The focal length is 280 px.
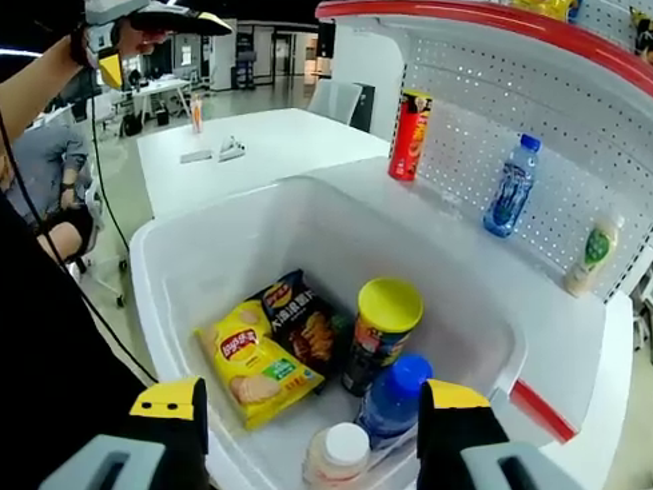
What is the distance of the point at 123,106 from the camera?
4512 mm

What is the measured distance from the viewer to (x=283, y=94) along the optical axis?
225.69 inches

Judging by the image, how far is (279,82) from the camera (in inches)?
250.75

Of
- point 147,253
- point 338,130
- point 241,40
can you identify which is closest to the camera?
point 147,253

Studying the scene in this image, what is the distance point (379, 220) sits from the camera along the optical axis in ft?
1.248

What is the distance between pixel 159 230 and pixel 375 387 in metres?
0.323

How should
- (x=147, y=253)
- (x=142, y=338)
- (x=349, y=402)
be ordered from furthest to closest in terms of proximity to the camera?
(x=142, y=338) → (x=349, y=402) → (x=147, y=253)

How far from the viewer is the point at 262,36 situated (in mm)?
5630

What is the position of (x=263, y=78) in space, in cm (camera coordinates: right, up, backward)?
(-160.5, 440.7, -635.3)

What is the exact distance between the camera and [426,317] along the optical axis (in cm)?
33.6

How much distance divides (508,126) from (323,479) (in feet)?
2.215

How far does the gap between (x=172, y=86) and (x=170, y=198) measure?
5.070 meters

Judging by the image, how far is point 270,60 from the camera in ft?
20.142

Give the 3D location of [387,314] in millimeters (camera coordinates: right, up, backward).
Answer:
(63, -70, -275)

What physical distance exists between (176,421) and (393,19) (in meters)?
0.633

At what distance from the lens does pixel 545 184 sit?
44.2cm

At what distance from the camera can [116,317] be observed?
47.49 inches

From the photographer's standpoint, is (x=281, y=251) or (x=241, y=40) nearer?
(x=281, y=251)

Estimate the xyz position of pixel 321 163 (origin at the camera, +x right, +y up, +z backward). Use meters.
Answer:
(-0.020, 0.325, -1.093)

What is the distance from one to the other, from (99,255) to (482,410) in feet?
7.474

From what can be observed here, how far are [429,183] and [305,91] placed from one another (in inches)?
236.35

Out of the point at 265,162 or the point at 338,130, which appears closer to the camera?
the point at 265,162

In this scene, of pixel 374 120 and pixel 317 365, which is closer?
pixel 317 365
